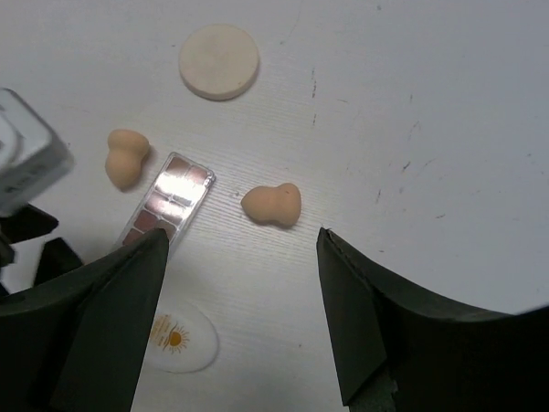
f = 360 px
Reading the photo row by row from the top, which of the square glitter palette at [168, 206] or the round white disc at [218, 56] would you reach first?
The round white disc.

Should a hand pushing the square glitter palette at [168, 206] toward the gripper rest on its left side, camera's view?
Yes.

Should a hand pushing the square glitter palette at [168, 206] toward the gripper rest on its right side, camera's view?
No.

